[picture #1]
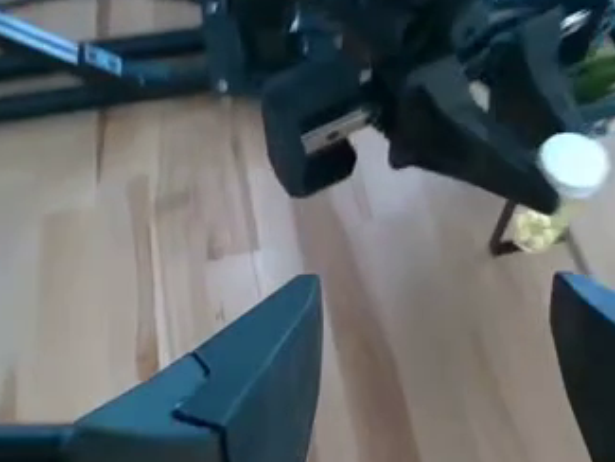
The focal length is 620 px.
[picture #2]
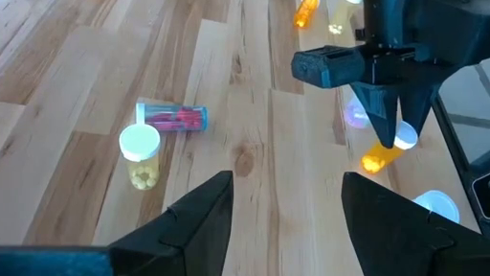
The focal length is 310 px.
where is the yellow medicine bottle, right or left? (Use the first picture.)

right

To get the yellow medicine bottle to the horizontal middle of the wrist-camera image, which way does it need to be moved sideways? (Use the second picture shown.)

right

